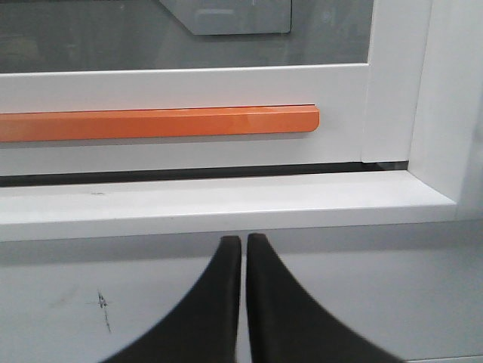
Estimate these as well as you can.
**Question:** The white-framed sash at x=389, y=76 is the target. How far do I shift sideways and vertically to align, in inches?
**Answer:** 5.6 to the right / 0.9 up

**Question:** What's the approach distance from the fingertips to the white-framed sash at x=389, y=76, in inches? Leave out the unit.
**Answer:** 10.6

